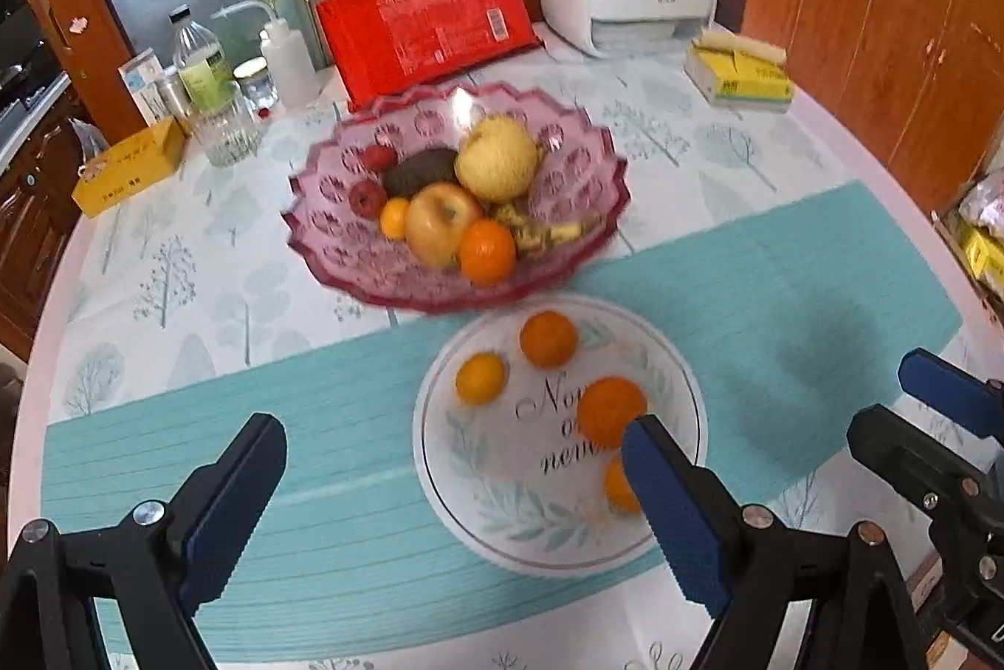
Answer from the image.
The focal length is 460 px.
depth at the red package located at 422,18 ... 48.6 cm.
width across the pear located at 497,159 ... 6.2 cm.
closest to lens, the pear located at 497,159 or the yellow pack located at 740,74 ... The pear.
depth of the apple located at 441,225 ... 33.2 cm.
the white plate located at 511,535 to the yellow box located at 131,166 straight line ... 64.1 cm.
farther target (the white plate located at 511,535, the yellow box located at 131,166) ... The yellow box.
